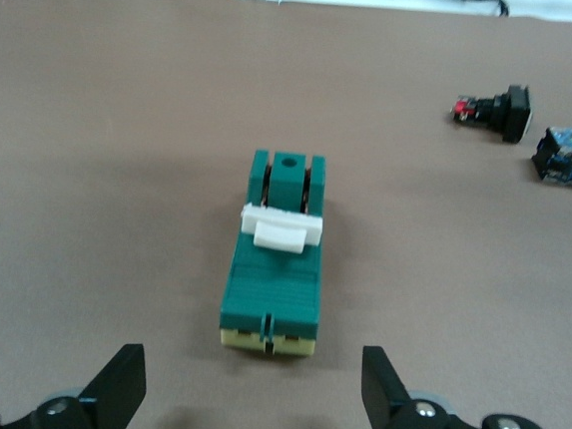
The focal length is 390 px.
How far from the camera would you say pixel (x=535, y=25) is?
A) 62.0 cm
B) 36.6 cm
A
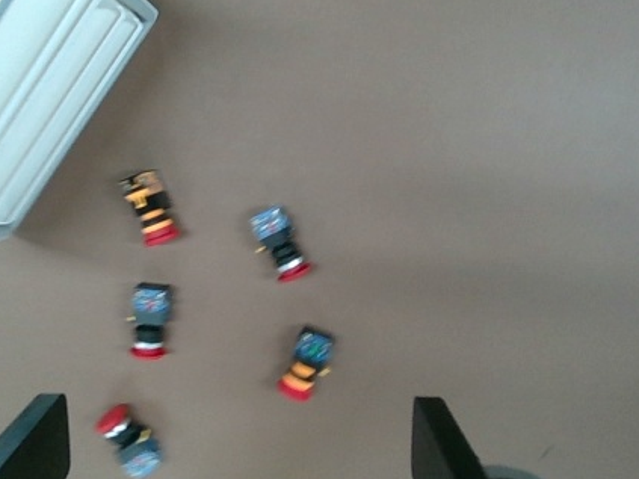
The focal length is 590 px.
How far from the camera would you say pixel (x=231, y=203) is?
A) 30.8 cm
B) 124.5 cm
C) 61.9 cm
C
